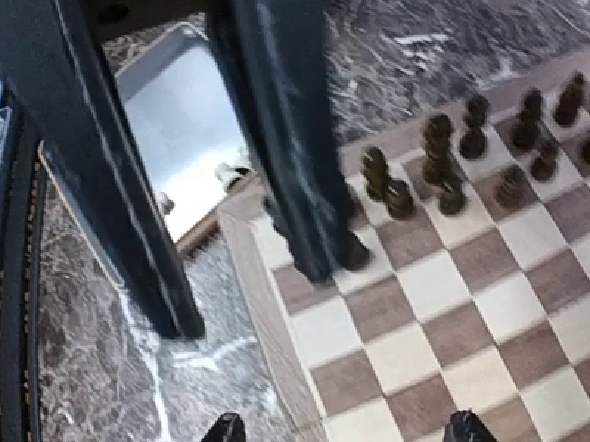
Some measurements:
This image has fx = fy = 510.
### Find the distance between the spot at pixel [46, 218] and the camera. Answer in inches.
14.5 inches

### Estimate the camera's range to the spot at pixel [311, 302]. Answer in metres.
0.269 metres

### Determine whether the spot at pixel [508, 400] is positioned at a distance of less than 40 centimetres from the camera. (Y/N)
Y

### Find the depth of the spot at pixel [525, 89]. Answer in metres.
0.288 metres

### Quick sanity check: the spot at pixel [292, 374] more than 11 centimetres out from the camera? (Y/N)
Y

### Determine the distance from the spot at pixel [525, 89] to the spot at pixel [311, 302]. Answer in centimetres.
18.7 centimetres

